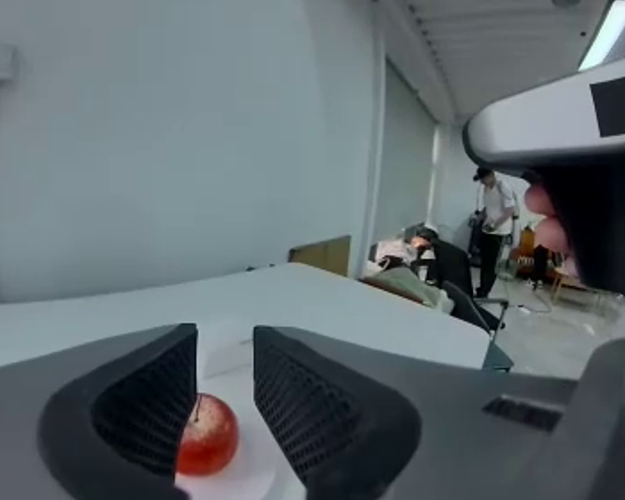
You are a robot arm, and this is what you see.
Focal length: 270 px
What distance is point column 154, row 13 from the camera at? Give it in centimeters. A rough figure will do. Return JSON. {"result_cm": 44}
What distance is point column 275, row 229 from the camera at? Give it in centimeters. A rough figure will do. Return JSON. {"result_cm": 110}
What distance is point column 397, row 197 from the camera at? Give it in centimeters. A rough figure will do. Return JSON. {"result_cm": 316}
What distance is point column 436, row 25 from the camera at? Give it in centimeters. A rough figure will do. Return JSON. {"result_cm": 212}
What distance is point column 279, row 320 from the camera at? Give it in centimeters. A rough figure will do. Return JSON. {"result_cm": 56}
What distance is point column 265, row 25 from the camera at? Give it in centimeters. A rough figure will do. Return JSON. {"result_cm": 77}
